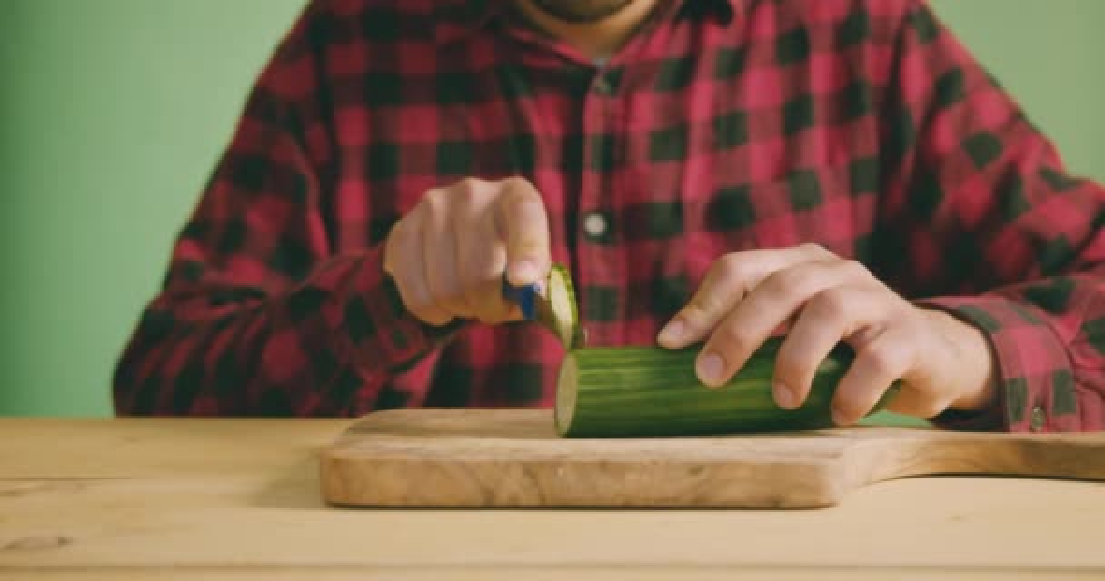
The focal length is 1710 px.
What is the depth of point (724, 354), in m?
0.914
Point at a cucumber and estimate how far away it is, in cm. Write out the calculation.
Pixel: (682, 396)
Edges: (558, 393), (896, 389)
Apparent span = √((896 - 558)² + (393 - 389)²) = 338 px
Actual span ≈ 18.0 cm
Depth = focal length · actual span / apparent span = 1710 · 18.0 / 338 = 91.1 cm
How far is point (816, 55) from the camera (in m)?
1.340
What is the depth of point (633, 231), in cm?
129.3
